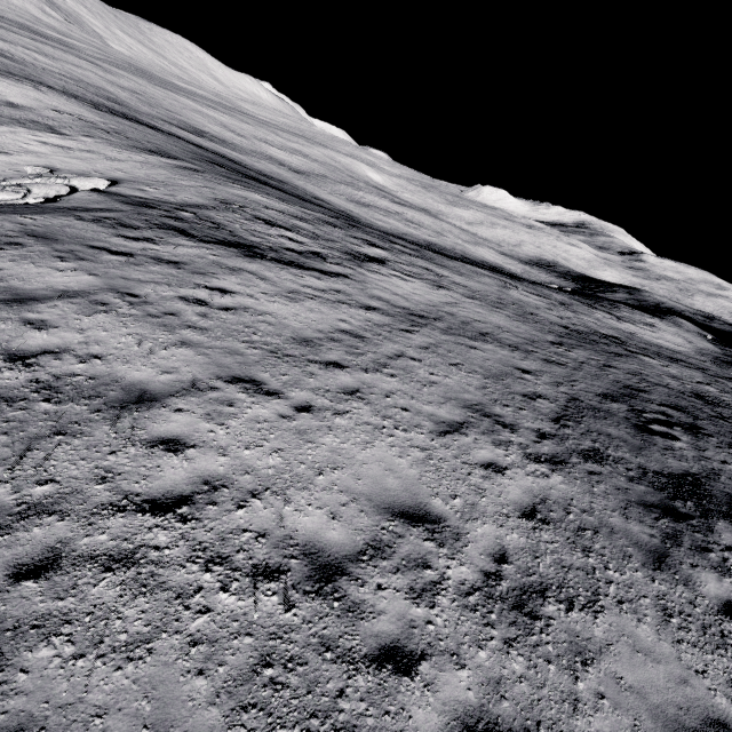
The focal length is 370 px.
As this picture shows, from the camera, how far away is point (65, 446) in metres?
4.96

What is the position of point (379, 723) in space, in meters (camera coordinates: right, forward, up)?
(0.13, 3.55, -3.47)

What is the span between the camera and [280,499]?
5.28 meters

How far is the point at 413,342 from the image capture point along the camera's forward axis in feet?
37.4

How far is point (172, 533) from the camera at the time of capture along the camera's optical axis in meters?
4.46

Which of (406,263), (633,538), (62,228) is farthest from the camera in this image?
(406,263)

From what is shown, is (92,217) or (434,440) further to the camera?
(92,217)

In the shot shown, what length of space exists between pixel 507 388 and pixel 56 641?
404 inches

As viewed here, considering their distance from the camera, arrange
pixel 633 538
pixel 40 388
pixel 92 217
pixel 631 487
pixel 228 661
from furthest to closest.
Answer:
1. pixel 92 217
2. pixel 631 487
3. pixel 633 538
4. pixel 40 388
5. pixel 228 661

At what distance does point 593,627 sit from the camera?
5031mm

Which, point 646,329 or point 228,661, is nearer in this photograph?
point 228,661

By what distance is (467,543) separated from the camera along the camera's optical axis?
5613mm

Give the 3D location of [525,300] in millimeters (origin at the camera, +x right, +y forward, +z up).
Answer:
(10428, 23922, 4298)

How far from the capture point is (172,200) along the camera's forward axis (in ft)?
55.1

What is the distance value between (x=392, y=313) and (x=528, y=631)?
9934 mm

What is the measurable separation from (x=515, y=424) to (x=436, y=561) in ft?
15.8

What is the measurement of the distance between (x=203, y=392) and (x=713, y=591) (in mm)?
9232

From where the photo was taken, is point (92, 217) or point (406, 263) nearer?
point (92, 217)

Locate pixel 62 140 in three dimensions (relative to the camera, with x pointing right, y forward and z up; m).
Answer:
(-18.34, 22.11, 13.65)

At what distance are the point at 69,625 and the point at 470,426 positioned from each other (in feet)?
23.5

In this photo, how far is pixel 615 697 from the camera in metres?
4.37

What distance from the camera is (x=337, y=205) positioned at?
56.5 metres

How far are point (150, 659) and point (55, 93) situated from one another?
4786 cm
